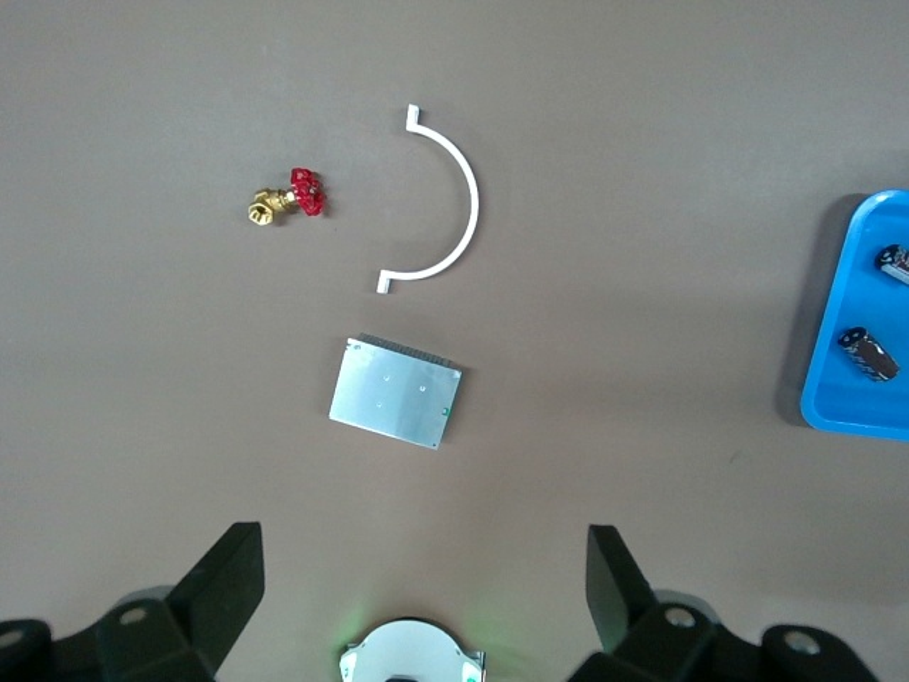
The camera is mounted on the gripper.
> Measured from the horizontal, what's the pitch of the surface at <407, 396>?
0°
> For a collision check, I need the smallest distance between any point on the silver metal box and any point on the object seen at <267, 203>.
5.9 inches
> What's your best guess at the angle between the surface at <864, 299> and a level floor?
1°
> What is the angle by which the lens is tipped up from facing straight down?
13°
